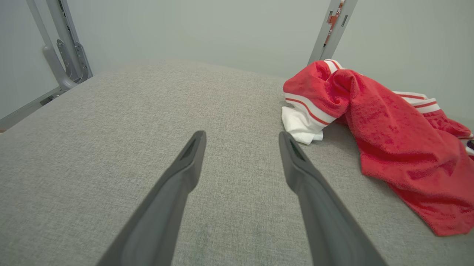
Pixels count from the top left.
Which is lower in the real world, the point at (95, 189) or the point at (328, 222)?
the point at (95, 189)
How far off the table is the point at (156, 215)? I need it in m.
0.104 m
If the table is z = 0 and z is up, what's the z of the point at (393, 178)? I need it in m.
0.021 m
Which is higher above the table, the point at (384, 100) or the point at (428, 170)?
the point at (384, 100)
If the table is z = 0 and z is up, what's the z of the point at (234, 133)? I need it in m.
0.000 m
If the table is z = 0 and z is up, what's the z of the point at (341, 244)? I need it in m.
0.114 m
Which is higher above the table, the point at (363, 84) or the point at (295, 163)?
the point at (295, 163)
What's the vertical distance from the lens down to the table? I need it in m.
0.170 m
